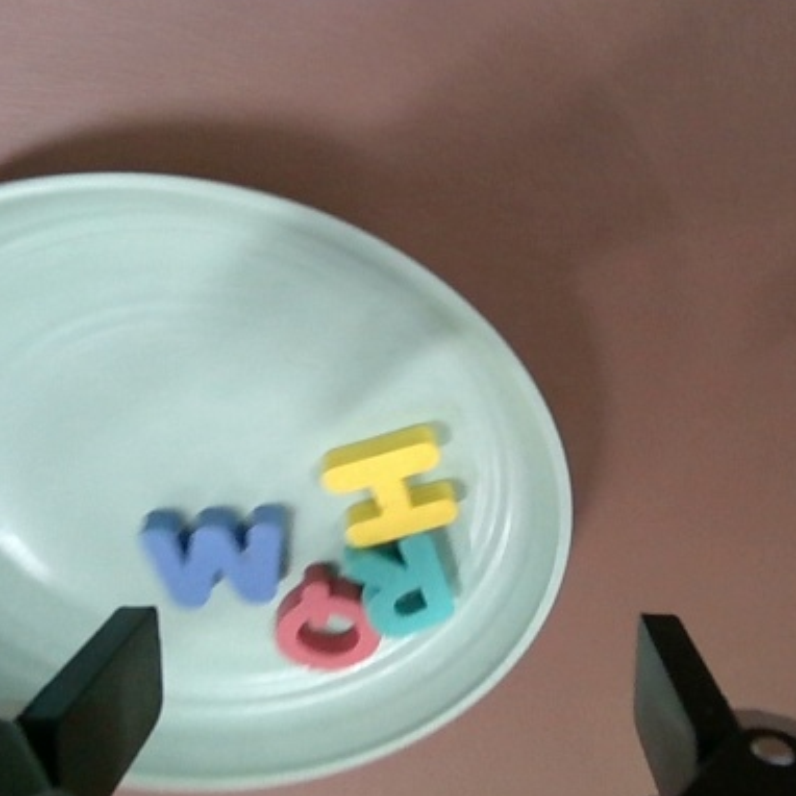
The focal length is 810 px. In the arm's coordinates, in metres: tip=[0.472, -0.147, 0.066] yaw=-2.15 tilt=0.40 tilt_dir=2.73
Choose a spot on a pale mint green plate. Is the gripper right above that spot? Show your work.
Pale mint green plate: pixel (40, 361)
Where the gripper would land: (396, 477)
Gap right in the image ≈ -0.087 m
Gap up in the image ≈ 0.036 m
Image right, in the arm's axes = (cos(yaw), sin(yaw)) = (cos(-2.15), sin(-2.15)) = (-0.547, -0.837)
Image up, in the arm's axes = (-sin(yaw), cos(yaw)) = (0.837, -0.547)
Move = gap right × image right + gap up × image up = -0.087 × (-0.547, -0.837) + 0.036 × (0.837, -0.547) = (0.078, 0.053) m
Goal = tip + move = (0.472, -0.147) + (0.078, 0.053) = (0.550, -0.094) m
Length of the move = √(0.078² + 0.053²) = 0.094 m
Lined up (within 0.02 m)? 0.094 ≥ 0.02, so no
